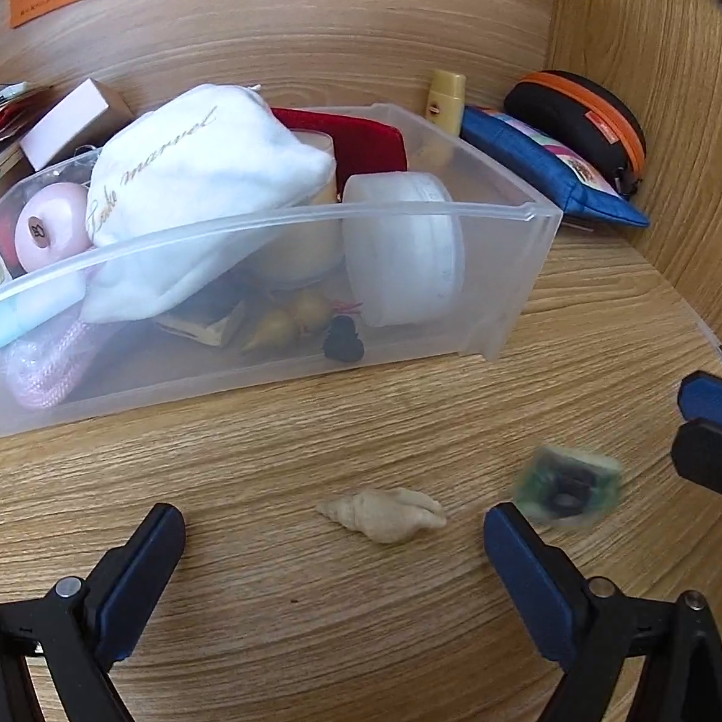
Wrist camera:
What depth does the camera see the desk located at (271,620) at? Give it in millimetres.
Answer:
Around 101 millimetres
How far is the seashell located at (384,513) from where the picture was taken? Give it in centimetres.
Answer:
Around 11 centimetres
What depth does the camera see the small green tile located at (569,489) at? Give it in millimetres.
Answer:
Around 121 millimetres
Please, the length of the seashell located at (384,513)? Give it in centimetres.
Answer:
Around 4 centimetres
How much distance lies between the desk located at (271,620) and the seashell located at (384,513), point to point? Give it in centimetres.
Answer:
Around 5 centimetres
